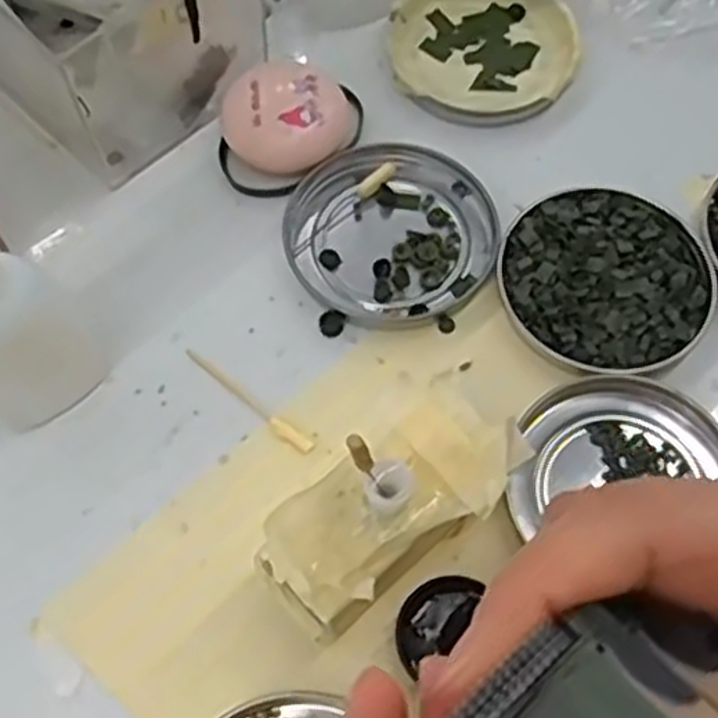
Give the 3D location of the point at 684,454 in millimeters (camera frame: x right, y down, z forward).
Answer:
(112, 33, 309)

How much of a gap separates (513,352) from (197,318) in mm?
116

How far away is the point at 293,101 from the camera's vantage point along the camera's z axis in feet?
1.152

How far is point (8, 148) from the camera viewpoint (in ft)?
1.234

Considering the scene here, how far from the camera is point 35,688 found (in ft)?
0.922

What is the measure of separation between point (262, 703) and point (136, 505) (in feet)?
0.255

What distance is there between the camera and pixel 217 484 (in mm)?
309

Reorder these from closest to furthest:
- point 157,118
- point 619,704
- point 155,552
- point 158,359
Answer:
point 619,704 → point 155,552 → point 158,359 → point 157,118

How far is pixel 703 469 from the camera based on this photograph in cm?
30.8

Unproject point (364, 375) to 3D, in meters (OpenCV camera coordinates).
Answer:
(0.002, 0.006, 0.328)

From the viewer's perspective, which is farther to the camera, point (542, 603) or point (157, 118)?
point (157, 118)

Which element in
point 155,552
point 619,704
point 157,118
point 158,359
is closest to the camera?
point 619,704

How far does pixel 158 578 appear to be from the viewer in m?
0.295

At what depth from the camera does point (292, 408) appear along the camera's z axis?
0.320 metres

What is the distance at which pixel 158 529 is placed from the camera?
0.995ft

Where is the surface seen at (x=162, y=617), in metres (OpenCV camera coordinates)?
(-0.062, 0.081, 0.289)

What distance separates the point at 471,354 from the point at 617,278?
61mm

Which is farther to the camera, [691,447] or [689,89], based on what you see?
[689,89]

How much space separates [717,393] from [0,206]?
280mm

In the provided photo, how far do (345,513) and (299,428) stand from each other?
0.054 m

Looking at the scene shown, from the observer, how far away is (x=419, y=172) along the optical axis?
364 mm

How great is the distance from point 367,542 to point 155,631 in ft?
0.249

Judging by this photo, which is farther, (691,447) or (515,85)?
(515,85)
